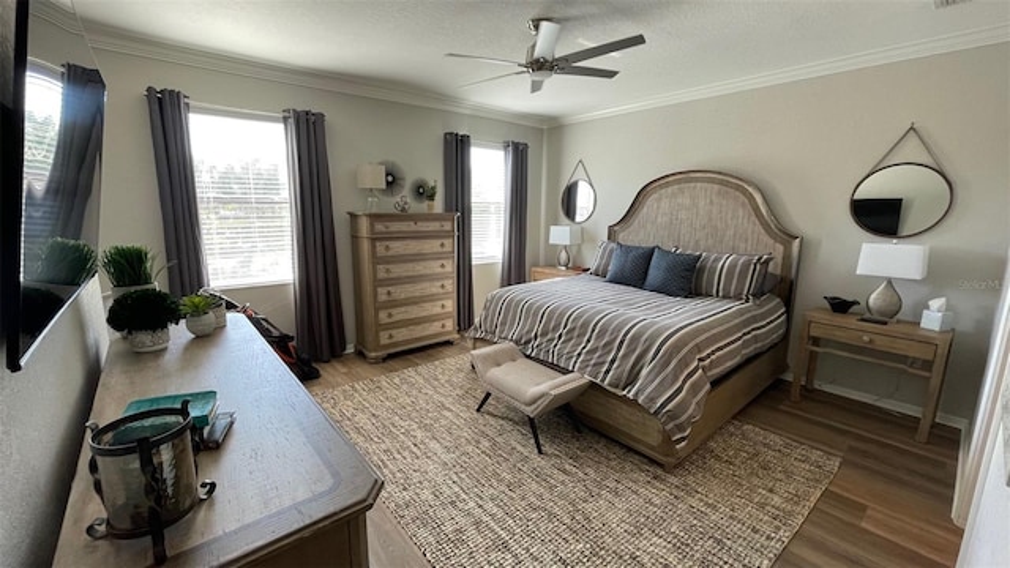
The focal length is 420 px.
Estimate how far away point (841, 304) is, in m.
3.053
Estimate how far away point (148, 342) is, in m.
1.557
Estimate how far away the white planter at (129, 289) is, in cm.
164.8
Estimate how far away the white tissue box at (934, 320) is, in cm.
264.1
